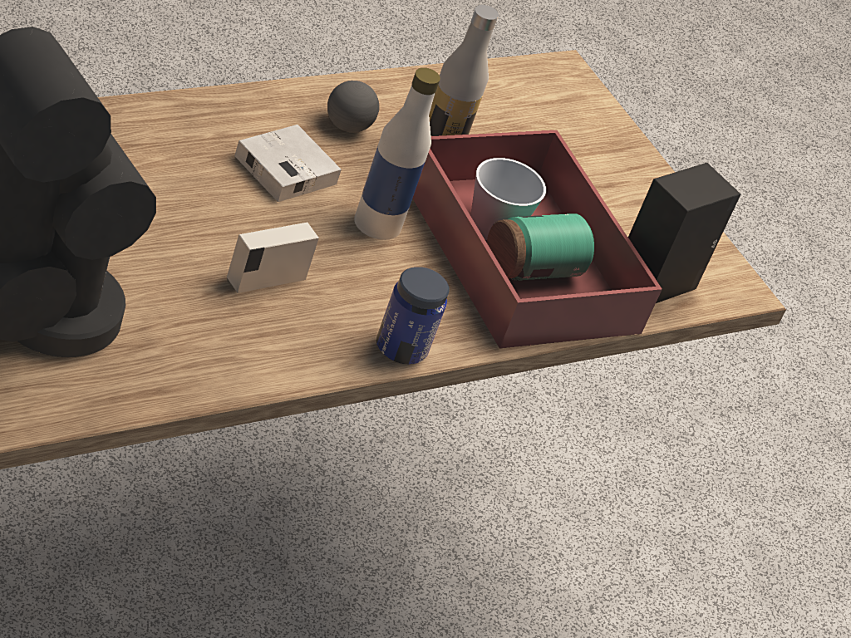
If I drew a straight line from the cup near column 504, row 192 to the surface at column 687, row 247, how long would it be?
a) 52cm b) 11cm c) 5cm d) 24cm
d)
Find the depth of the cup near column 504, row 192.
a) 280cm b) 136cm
a)
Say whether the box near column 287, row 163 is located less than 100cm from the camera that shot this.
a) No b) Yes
a)
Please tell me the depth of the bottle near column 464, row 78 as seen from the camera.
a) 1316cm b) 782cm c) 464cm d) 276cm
d)
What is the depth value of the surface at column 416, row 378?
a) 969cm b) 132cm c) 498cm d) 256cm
d)
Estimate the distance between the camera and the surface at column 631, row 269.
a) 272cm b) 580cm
a)
